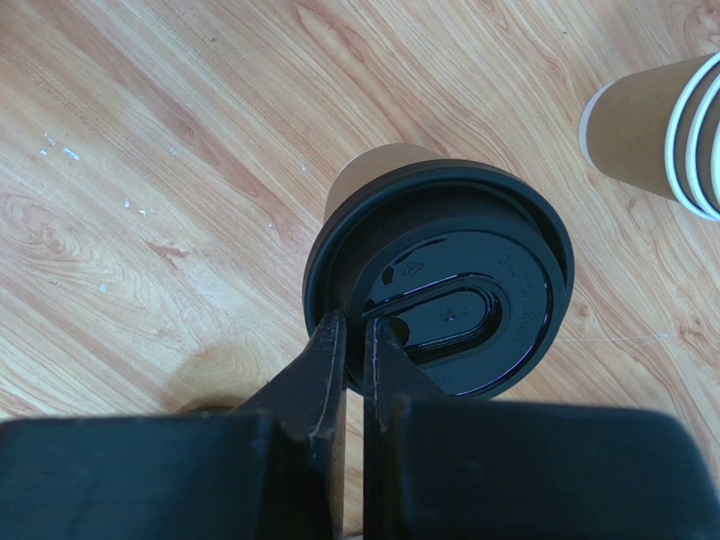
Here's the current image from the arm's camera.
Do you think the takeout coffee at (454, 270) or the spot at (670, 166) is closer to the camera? the takeout coffee at (454, 270)
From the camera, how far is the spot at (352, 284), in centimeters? ~13.7 centimeters
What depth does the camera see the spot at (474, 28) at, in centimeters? ~28.7 centimeters
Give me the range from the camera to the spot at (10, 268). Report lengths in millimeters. ~275 millimeters
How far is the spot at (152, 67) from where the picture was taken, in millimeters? ~259 millimeters
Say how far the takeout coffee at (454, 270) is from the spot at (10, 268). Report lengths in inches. ~10.5 inches
